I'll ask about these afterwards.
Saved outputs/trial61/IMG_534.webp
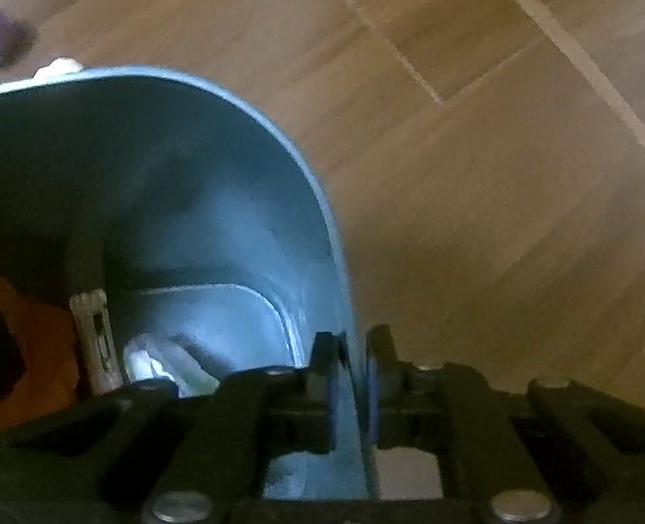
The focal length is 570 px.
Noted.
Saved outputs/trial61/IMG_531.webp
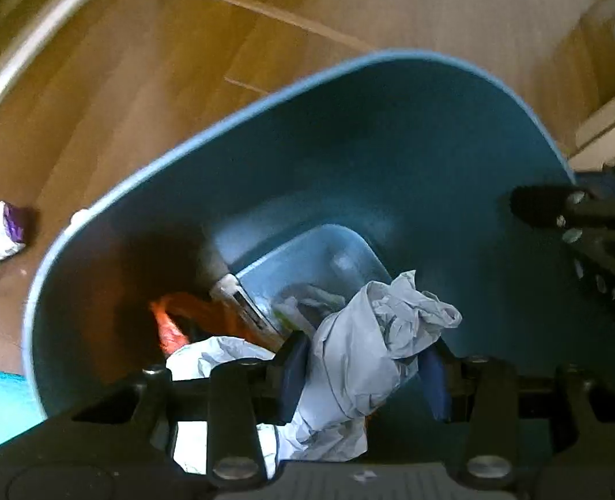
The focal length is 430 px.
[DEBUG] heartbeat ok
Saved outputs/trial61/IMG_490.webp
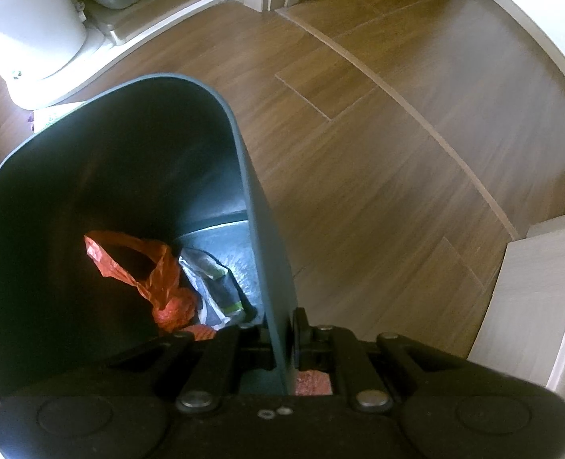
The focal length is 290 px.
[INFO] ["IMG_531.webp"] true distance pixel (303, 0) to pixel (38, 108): 409 millimeters.
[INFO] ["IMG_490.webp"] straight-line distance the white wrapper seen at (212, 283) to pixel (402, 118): 412 millimeters.
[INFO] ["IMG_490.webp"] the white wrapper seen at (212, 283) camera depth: 338 millimeters.
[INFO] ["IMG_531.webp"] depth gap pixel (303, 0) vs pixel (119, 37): 90 millimeters.
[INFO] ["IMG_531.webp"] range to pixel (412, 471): 59 millimeters.
